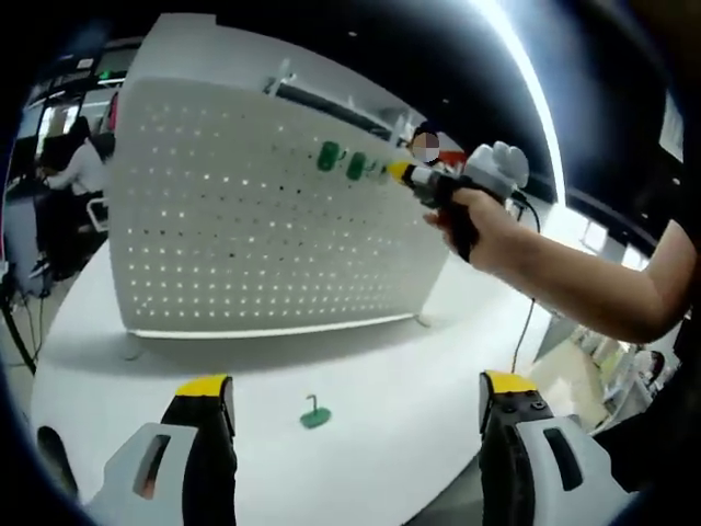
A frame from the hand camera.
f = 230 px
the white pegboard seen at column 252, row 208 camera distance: 28.1 centimeters.
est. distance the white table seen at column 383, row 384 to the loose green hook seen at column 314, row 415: 15.0 centimeters.
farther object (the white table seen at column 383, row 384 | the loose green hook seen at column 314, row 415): The white table.
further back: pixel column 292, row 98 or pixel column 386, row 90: Pixel column 386, row 90.
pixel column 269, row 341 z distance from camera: 38.5 centimeters.
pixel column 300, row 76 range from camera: 201.8 centimeters.
